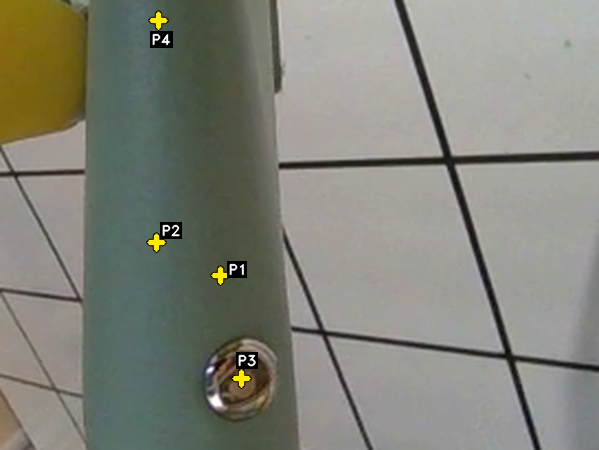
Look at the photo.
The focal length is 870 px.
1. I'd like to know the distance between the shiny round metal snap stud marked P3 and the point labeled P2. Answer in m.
I'd say 0.013 m.
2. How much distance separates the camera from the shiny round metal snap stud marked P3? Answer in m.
I'd say 0.070 m.
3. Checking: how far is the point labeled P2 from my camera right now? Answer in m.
Its depth is about 0.069 m.
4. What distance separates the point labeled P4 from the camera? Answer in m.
0.067 m from the camera.
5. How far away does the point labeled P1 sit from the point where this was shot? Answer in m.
Maybe 0.069 m.
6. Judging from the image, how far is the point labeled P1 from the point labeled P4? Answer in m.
Roughly 0.021 m.
